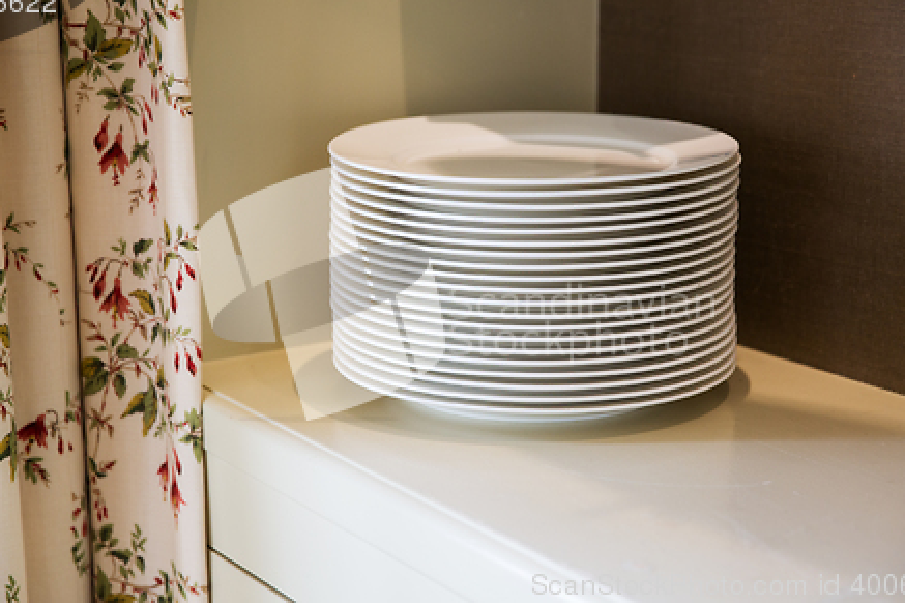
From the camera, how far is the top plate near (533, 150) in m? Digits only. 1.104
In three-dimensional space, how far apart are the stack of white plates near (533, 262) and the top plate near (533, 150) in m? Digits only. 0.162
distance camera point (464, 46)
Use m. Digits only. 1.222
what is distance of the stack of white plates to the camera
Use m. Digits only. 0.965
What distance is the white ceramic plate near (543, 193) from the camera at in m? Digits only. 0.943
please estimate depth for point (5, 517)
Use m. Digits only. 1.008
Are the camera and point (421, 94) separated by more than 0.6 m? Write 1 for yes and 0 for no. 1
